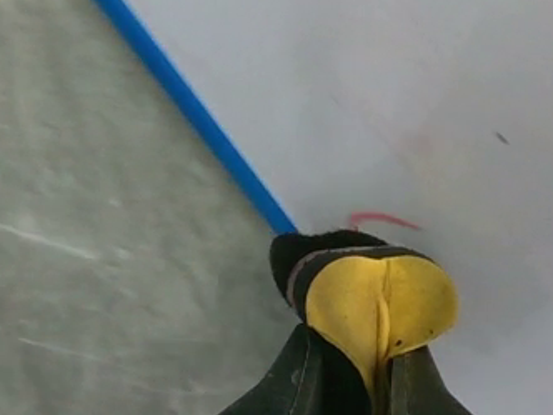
Of the two, the point at 358,384 and the point at 297,174, the one nearest the camera is the point at 358,384.
In this image, the point at 189,102 is behind the point at 338,374 by roughly 3.9 cm.
Measured from the camera, the point at 453,342 is 17.6 cm away.
The picture puts the point at 300,219 at a depth of 16.2 cm.
From the look of it, the point at 457,152 is 15.9 cm from the camera.
